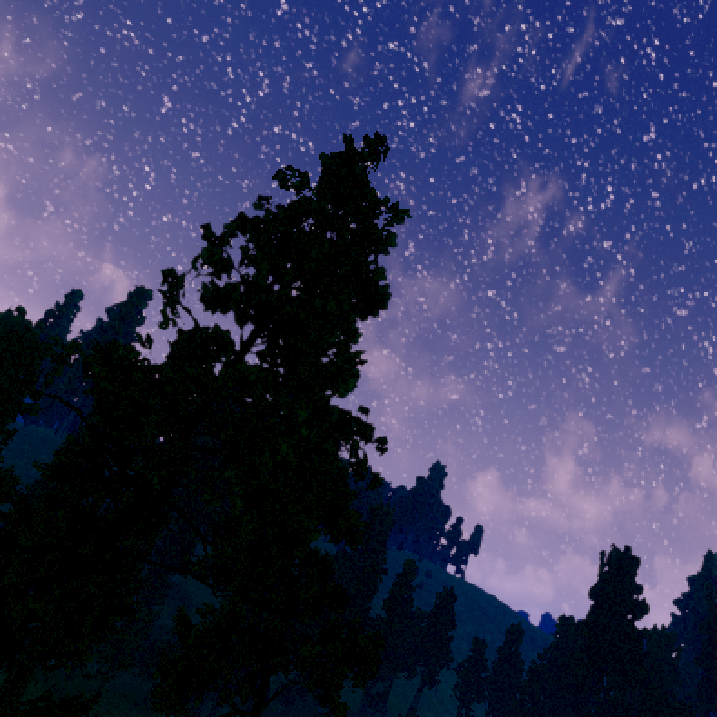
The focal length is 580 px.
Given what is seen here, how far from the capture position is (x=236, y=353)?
3010cm

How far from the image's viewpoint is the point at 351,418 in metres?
34.5

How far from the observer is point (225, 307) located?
29080 mm

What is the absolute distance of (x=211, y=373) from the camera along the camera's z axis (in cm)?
2570
